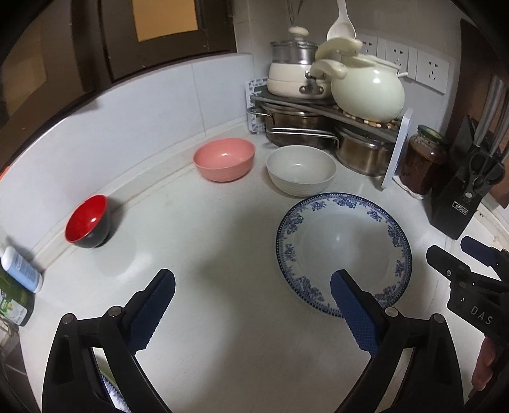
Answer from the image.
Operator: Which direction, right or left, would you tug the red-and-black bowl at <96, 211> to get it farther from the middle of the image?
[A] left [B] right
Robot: A
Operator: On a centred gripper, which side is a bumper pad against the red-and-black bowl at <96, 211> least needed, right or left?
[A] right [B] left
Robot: A
